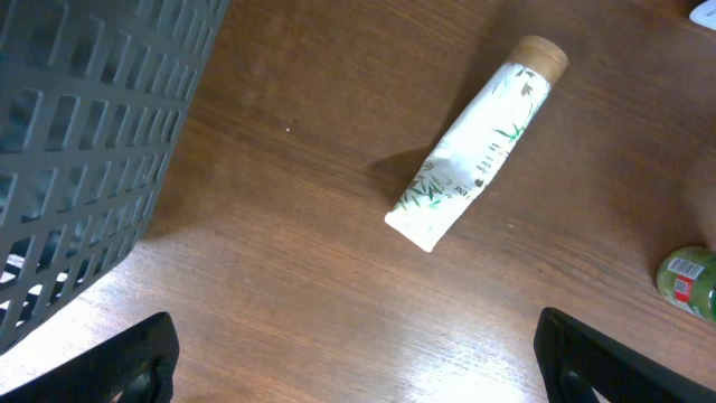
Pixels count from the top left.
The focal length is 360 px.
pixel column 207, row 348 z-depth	38.4 centimetres.
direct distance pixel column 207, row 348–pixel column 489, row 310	30.3 centimetres.
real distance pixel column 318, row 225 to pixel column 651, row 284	36.5 centimetres.
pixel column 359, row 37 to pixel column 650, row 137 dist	30.9 centimetres.
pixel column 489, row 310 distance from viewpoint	38.8 centimetres.
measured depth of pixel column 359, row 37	34.2 centimetres.
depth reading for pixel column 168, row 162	34.6 centimetres.
